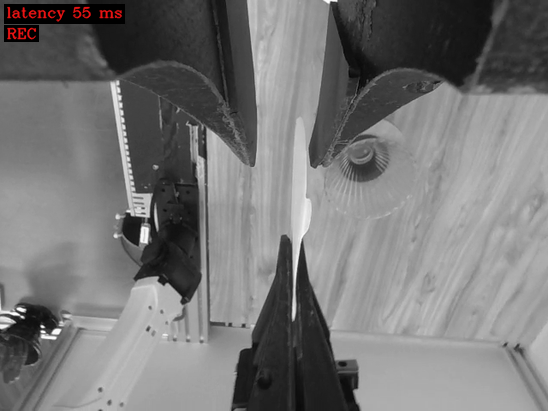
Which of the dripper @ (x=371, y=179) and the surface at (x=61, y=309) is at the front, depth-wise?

dripper @ (x=371, y=179)

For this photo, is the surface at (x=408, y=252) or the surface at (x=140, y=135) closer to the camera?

surface at (x=140, y=135)

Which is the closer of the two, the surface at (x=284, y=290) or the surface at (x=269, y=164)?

surface at (x=284, y=290)

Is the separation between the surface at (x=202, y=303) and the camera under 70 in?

Yep

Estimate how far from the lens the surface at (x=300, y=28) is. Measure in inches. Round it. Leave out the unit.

19

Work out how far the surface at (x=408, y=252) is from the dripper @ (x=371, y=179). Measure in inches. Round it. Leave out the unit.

12

